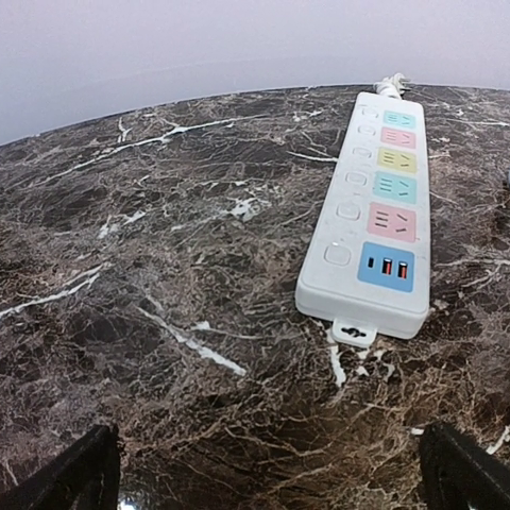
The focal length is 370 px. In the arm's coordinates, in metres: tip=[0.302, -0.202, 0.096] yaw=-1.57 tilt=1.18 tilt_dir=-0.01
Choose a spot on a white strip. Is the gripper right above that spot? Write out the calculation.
White strip: pixel (371, 223)
Going straight down, the gripper lands at: (270, 488)
Gap right in the image ≈ 0.068 m
Gap up in the image ≈ 0.155 m
Image right, in the arm's axes = (cos(yaw), sin(yaw)) = (cos(-1.57), sin(-1.57)) = (0.001, -1.000)
Image up, in the arm's axes = (-sin(yaw), cos(yaw)) = (1.000, 0.001)
Move = gap right × image right + gap up × image up = 0.068 × (0.001, -1.000) + 0.155 × (1.000, 0.001) = (0.155, -0.068) m
New position = tip + move = (0.302, -0.202) + (0.155, -0.068) = (0.457, -0.270) m
Length of the move = √(0.155² + (-0.068)²) = 0.169 m
Lined up (within 0.02 m)? 0.169 ≥ 0.02, so no
